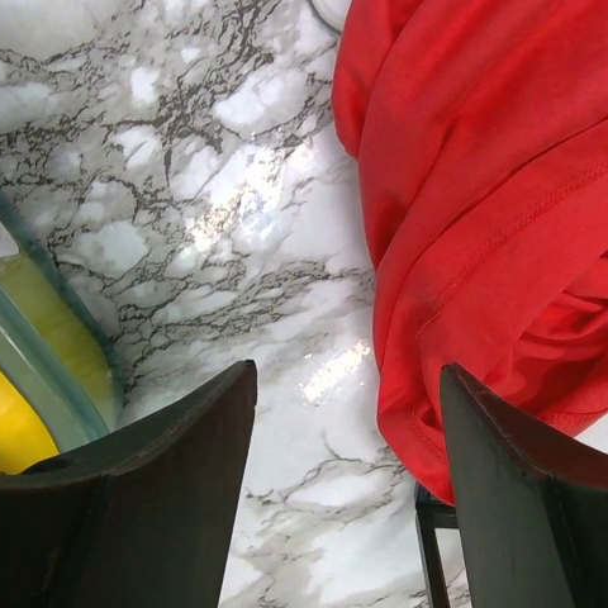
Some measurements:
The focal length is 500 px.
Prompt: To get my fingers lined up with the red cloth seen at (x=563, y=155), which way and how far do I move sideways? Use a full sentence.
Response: The sideways correction needed to align the end effector with the red cloth seen at (x=563, y=155) is 7.8 cm to the right.

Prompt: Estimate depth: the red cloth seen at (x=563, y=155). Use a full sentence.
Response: Looking through the camera, the red cloth seen at (x=563, y=155) is about 18.2 cm away.

